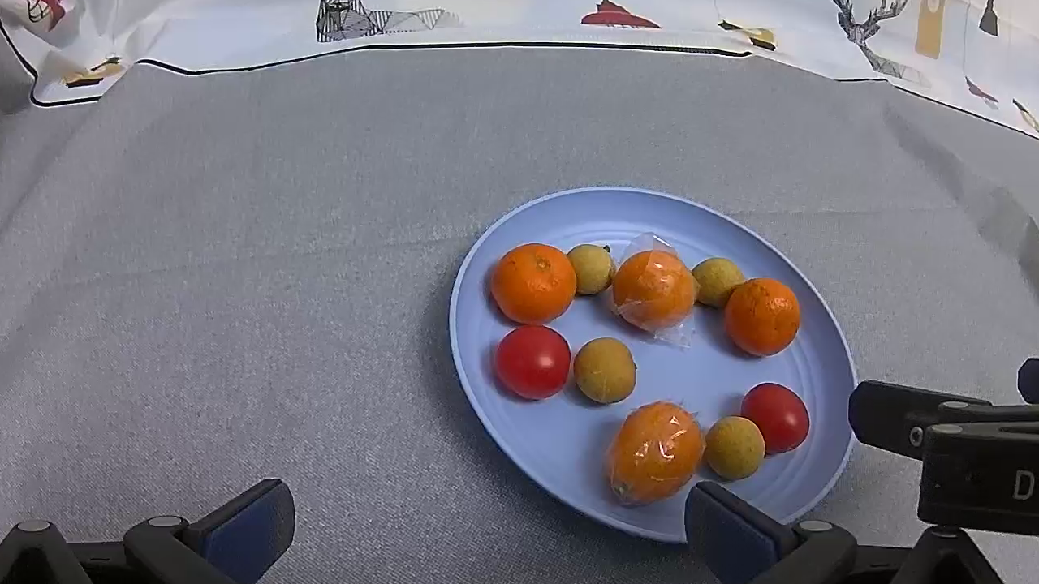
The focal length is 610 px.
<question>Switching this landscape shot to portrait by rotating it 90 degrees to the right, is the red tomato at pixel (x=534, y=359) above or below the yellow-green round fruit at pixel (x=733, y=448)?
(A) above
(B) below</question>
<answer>A</answer>
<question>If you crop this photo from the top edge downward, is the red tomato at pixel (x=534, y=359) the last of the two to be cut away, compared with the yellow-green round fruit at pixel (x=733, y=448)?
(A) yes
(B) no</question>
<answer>B</answer>
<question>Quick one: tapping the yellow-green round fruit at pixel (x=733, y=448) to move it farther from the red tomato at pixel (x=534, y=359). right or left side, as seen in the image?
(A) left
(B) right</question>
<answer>A</answer>
